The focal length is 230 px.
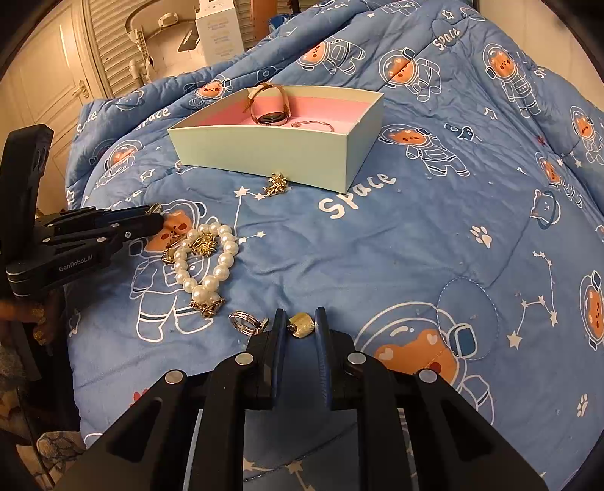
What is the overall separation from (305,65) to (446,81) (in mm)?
232

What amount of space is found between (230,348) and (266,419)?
0.041 meters

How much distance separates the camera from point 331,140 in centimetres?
14.2

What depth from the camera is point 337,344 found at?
0.089 metres

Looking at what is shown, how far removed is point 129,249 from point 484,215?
0.981 ft

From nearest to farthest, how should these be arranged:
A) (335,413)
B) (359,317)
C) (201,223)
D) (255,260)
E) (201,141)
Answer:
(335,413) → (359,317) → (255,260) → (201,223) → (201,141)

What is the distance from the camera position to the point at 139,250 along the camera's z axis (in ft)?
0.511

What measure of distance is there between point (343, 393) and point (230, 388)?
1.44 inches

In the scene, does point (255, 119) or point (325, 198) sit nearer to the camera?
point (325, 198)

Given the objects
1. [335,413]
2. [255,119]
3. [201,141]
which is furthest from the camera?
[255,119]

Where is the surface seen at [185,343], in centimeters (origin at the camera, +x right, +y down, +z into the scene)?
(-6.5, 5.3, 10.9)

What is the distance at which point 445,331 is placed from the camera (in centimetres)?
10.6

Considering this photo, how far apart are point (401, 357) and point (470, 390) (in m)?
0.048

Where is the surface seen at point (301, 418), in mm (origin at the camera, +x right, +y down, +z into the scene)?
(0, 79, 86)

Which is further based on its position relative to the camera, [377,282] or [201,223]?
[201,223]

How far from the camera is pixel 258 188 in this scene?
7.46 inches

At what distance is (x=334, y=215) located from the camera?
6.30 inches

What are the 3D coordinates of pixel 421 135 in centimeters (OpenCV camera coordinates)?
(14.6, -13.6, 23.5)

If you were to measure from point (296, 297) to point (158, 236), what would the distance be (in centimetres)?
12.7

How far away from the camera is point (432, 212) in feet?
0.508

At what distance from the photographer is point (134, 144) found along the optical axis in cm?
27.8

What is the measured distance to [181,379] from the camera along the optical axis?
0.204 ft
